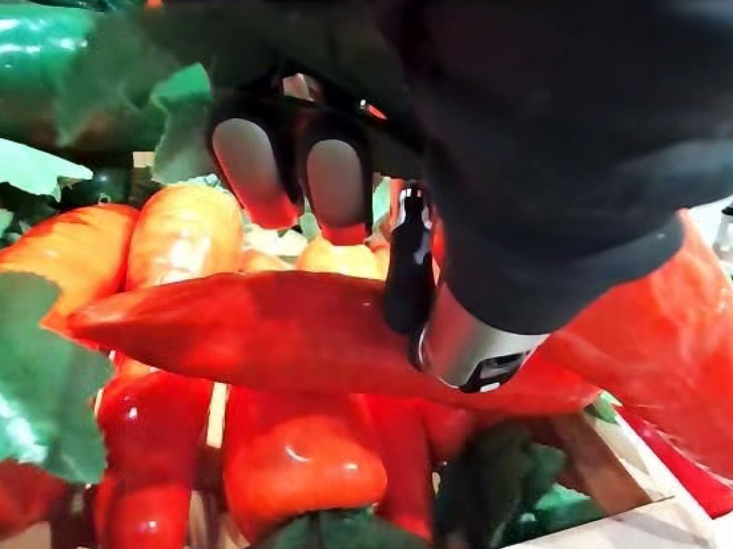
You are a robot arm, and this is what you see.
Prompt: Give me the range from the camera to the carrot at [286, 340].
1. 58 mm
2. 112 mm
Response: 2

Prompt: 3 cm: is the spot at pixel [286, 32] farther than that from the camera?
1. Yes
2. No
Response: 1

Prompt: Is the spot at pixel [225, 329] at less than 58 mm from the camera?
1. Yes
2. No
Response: 2

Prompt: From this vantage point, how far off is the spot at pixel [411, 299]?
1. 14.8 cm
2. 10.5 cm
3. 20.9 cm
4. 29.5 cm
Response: 2

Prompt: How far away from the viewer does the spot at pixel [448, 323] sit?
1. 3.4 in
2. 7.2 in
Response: 1

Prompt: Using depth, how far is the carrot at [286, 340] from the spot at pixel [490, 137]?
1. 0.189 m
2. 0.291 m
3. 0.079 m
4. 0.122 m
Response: 3

